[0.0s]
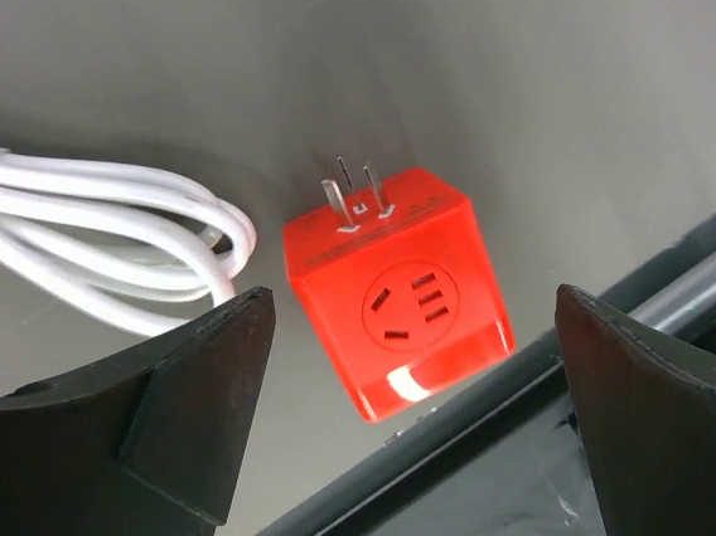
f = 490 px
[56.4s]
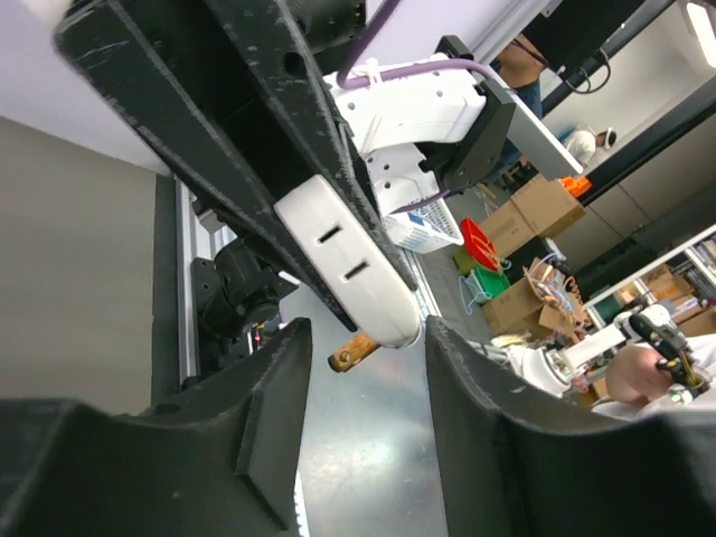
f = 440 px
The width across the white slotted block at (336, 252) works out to 1.7cm.
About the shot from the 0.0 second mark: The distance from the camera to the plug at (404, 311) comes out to 15.1cm.
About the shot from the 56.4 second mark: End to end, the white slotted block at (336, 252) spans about 5.5cm.
